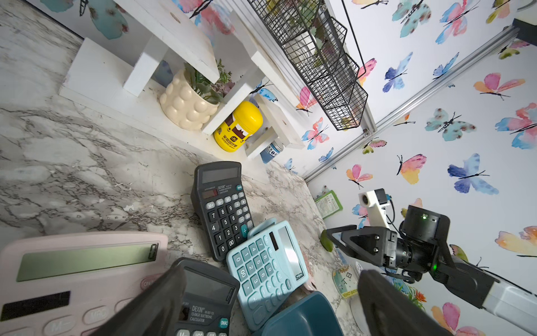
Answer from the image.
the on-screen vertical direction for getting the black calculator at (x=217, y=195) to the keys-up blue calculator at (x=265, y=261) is down
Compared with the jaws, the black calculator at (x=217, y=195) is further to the left in the image.
